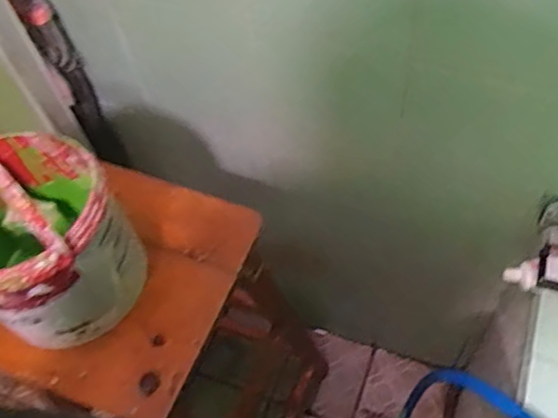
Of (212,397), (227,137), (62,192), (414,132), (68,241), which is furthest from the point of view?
(212,397)

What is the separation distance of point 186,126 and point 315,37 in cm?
37.7

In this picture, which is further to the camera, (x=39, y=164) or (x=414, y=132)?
(x=414, y=132)

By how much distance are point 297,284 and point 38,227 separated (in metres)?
0.79

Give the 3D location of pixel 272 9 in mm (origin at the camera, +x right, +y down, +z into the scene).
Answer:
(-8, -260, 766)

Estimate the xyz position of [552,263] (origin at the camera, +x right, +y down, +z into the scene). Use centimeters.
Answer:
(36.6, 7.4, 78.2)

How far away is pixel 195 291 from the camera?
833mm

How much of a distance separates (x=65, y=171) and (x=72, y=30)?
311 millimetres

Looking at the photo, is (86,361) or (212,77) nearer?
(86,361)

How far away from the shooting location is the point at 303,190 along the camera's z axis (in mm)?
1150

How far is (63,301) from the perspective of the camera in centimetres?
72.5

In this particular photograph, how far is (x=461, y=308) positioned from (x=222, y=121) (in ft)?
2.02

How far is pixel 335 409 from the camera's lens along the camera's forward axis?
1.58m

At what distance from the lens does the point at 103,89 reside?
111.5cm

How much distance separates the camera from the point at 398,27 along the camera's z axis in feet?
2.45

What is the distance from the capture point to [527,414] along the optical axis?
27.96 inches

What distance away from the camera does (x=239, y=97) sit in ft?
3.22

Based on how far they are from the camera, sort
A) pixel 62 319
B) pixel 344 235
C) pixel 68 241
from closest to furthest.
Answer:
pixel 68 241, pixel 62 319, pixel 344 235

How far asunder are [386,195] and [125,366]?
1.787 ft

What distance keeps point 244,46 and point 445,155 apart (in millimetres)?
377

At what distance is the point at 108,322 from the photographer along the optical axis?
31.32 inches

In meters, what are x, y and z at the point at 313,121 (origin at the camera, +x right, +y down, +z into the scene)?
(0.058, -0.145, 0.986)

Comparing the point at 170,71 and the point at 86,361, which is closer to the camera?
the point at 86,361
